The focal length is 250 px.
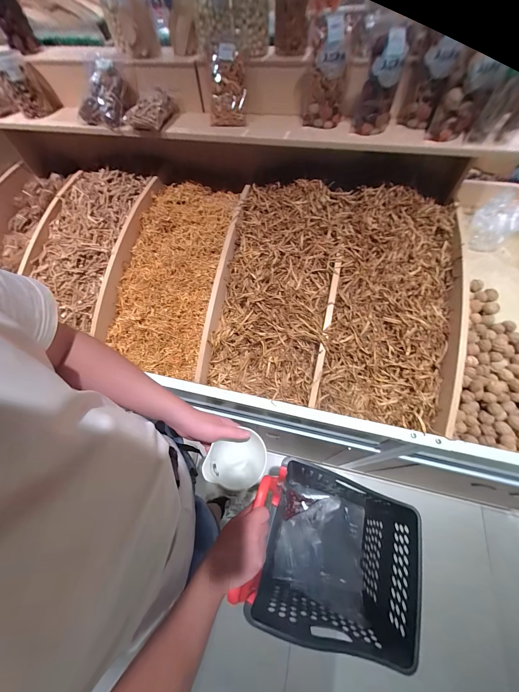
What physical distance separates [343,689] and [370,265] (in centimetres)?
153.3

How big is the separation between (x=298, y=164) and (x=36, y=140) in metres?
0.89

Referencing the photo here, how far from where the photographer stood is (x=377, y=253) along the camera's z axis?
625 millimetres

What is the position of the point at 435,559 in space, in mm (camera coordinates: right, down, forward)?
(897, 1087, 1274)

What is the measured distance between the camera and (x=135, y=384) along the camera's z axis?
17.18 inches

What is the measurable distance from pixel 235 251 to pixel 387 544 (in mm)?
1102

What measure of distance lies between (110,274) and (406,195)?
0.85 m

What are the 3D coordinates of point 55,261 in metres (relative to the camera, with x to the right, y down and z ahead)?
(-0.604, -0.251, 0.740)

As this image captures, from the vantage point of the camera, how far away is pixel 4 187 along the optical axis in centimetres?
84.8

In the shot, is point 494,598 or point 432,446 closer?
point 432,446

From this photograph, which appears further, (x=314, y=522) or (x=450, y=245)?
(x=314, y=522)

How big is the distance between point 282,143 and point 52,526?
0.79 meters

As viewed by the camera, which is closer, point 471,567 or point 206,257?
point 206,257

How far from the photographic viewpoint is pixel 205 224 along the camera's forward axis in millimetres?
737

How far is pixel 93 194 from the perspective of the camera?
784mm

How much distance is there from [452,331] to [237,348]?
52.1 cm

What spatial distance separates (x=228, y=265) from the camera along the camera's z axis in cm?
69.7

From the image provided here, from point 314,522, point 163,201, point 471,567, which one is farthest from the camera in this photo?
point 471,567

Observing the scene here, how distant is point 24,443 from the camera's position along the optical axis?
0.649 feet

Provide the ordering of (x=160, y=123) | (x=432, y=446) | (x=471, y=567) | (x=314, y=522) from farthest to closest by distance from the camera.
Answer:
(x=471, y=567), (x=314, y=522), (x=160, y=123), (x=432, y=446)

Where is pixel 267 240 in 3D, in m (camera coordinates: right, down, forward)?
(0.023, -0.285, 0.674)

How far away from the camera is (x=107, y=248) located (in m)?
0.74

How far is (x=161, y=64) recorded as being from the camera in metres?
0.60
